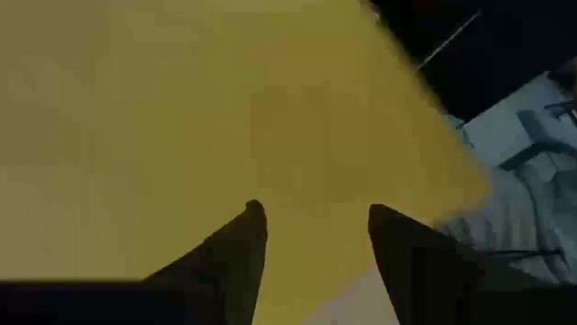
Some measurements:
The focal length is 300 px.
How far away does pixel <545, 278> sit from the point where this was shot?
644 millimetres
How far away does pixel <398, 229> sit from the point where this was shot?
83 millimetres
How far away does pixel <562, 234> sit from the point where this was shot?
687 millimetres
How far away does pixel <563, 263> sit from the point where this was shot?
653 millimetres
